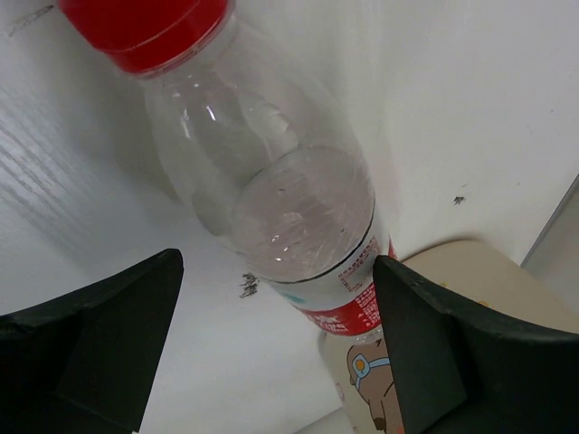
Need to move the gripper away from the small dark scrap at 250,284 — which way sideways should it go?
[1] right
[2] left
1
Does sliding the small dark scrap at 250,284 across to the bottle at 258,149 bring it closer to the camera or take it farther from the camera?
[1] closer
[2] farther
1
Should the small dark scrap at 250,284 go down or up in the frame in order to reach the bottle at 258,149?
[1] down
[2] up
2
